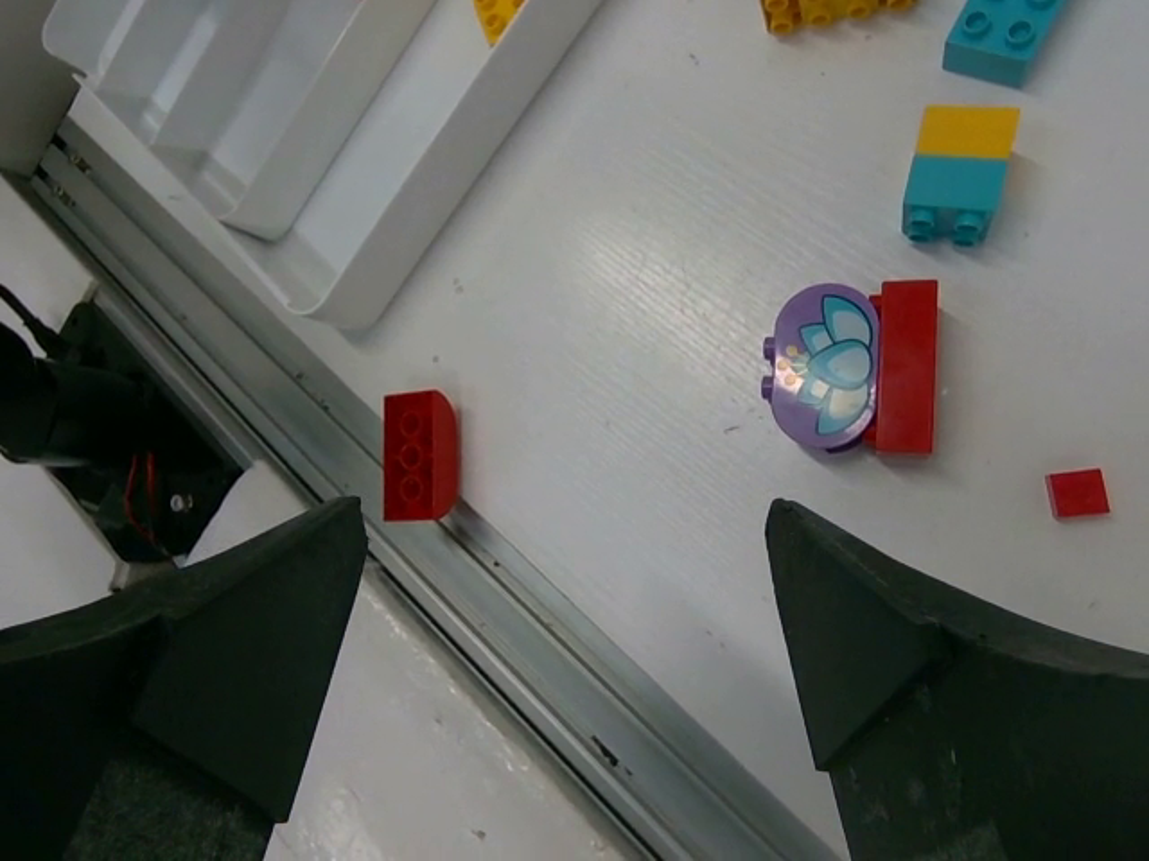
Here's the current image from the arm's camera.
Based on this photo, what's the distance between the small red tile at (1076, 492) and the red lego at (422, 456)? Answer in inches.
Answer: about 10.7 in
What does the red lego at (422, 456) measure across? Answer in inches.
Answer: about 1.5 in
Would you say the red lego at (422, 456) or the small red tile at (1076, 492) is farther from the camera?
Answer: the red lego
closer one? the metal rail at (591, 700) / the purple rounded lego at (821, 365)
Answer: the purple rounded lego
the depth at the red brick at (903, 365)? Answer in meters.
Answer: about 0.253 m
